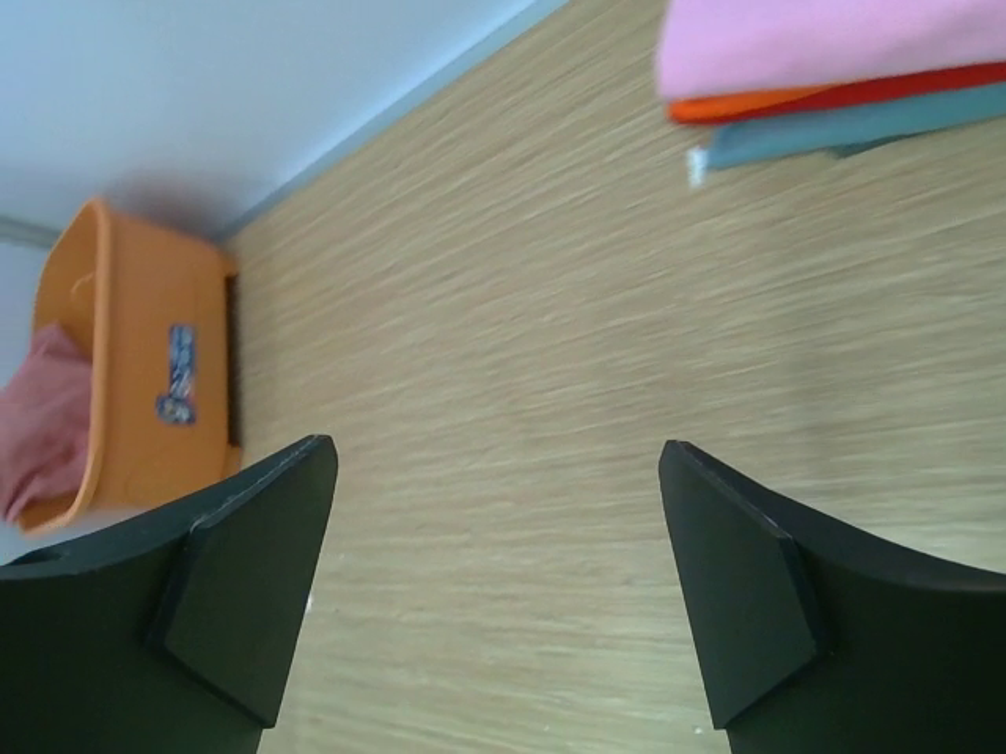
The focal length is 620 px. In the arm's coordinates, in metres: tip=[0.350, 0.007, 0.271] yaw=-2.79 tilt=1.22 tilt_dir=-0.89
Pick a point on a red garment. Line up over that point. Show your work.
Red garment: pixel (877, 90)
Spot straight below the gripper: (799, 488)
Offset right in the picture: about 0.069 m
Offset up in the picture: about 0.190 m
Picture right, in the arm's axes = (cos(yaw), sin(yaw)) = (cos(-2.79), sin(-2.79)) = (-0.939, -0.344)
Picture up, in the arm's axes = (-sin(yaw), cos(yaw)) = (0.344, -0.939)
Move = offset right * picture right + offset up * picture up = 0.069 * (-0.939, -0.344) + 0.190 * (0.344, -0.939) = (0.001, -0.202) m
Target = tip + move = (0.350, 0.007) + (0.001, -0.202) = (0.351, -0.195) m
Length of the move = sqrt(0.001^2 + (-0.202)^2) = 0.202 m
Lined up already (within 0.02 m)? 0.202 >= 0.02, so no
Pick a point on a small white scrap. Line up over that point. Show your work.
Small white scrap: pixel (697, 156)
Spot straight below the gripper: (799, 488)
Offset right in the picture: about -0.042 m
Offset up in the picture: about 0.219 m
Picture right, in the arm's axes = (cos(yaw), sin(yaw)) = (cos(-2.79), sin(-2.79)) = (-0.939, -0.344)
Picture up, in the arm's axes = (-sin(yaw), cos(yaw)) = (0.344, -0.939)
Move = offset right * picture right + offset up * picture up = -0.042 * (-0.939, -0.344) + 0.219 * (0.344, -0.939) = (0.115, -0.191) m
Target = tip + move = (0.350, 0.007) + (0.115, -0.191) = (0.465, -0.184) m
Length of the move = sqrt(0.115^2 + (-0.191)^2) = 0.223 m
Lined up already (within 0.02 m)? 0.223 >= 0.02, so no
